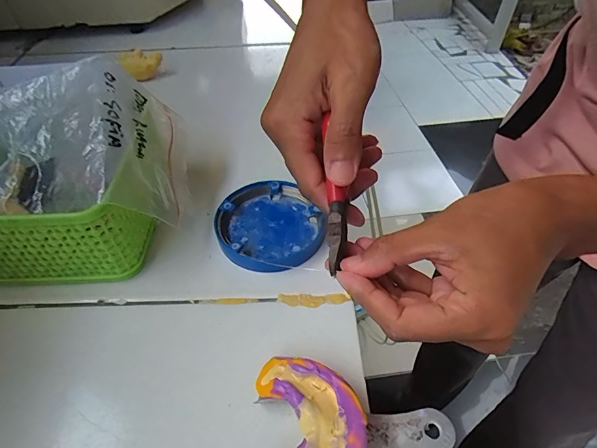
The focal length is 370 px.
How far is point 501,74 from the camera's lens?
223.2 centimetres

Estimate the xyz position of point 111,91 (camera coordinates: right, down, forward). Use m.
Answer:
(-0.118, -0.082, 0.237)

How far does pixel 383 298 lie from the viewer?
0.633ft

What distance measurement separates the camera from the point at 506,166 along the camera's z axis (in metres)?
0.497

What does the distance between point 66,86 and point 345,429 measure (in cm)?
26.4

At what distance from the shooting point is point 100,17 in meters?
0.773

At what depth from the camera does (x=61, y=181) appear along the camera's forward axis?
222 millimetres

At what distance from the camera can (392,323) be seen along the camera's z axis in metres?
0.185

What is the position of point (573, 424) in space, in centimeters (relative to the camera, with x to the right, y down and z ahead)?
(35.7, 26.2, 47.3)

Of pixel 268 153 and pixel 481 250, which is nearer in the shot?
pixel 481 250

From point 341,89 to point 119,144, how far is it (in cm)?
13.4

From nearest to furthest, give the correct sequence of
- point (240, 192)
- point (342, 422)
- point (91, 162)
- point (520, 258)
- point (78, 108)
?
1. point (342, 422)
2. point (520, 258)
3. point (91, 162)
4. point (78, 108)
5. point (240, 192)

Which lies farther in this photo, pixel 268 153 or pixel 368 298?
pixel 268 153

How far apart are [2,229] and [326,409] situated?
7.93 inches

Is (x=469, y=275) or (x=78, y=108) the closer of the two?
(x=469, y=275)

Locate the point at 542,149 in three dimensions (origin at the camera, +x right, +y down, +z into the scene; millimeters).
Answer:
(289, -86, 459)

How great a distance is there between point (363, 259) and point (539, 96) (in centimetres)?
31.1

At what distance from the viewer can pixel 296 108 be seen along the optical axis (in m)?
0.221

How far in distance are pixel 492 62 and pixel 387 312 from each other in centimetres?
258.1

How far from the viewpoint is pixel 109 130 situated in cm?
22.2

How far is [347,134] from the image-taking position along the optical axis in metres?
0.208

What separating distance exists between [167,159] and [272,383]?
0.170 meters

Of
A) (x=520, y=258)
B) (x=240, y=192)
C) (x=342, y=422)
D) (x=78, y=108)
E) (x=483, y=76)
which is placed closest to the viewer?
(x=342, y=422)
